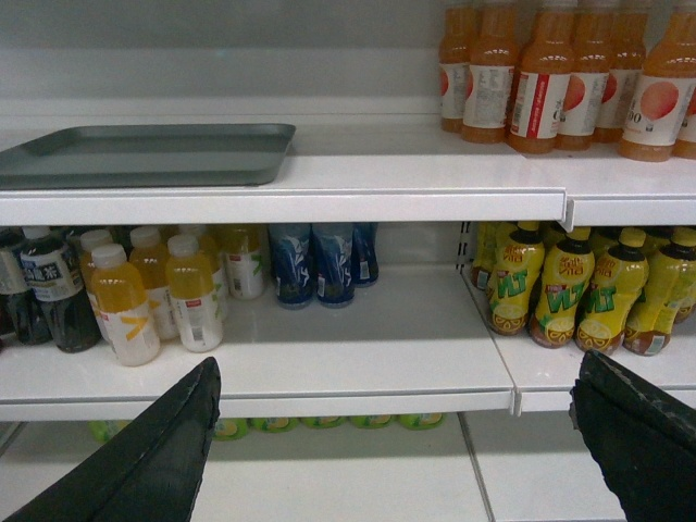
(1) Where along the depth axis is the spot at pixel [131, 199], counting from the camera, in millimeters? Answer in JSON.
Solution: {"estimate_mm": 455}
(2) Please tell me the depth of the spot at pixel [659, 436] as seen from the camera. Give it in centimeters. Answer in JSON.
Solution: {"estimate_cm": 7.6}
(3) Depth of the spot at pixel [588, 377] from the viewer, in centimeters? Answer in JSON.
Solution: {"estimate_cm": 9.5}
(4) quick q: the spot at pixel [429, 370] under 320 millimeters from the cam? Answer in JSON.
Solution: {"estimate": false}
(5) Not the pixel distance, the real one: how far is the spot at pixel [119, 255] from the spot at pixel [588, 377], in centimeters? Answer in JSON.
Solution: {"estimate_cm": 62.7}
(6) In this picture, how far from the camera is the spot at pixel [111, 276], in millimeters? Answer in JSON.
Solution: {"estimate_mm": 597}
